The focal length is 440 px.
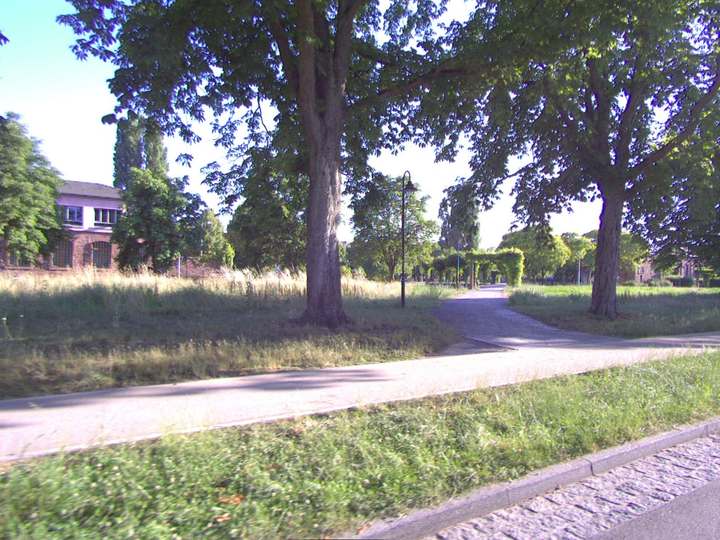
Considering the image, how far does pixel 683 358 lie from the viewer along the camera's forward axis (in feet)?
25.5

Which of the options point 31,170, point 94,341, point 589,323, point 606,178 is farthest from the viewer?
point 31,170

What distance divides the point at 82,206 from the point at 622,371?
43384mm

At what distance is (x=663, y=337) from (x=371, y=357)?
319 inches

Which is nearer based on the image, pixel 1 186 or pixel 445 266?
pixel 1 186

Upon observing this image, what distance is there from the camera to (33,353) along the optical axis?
6284 millimetres

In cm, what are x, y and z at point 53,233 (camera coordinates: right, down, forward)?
(-1901, -215, 2679)

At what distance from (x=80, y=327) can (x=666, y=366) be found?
37.2ft

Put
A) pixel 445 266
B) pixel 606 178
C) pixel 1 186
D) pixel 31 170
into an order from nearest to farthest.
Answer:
1. pixel 606 178
2. pixel 1 186
3. pixel 31 170
4. pixel 445 266

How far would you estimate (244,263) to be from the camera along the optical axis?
3485cm

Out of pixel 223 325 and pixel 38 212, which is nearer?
pixel 223 325

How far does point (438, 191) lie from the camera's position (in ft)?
53.3

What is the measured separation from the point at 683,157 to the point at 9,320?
55.4ft

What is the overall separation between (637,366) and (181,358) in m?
7.21

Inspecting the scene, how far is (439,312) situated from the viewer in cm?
1424

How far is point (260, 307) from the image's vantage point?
12953mm

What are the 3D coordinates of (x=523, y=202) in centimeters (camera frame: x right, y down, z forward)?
(571, -228, 1578)

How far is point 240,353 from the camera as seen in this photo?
689 centimetres

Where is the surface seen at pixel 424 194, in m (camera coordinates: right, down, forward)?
(5.79, -6.52, 40.22)

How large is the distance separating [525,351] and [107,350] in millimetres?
7301

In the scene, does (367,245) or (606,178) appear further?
(367,245)

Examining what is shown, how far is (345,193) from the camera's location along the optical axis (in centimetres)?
1358

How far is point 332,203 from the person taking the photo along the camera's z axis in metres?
8.92
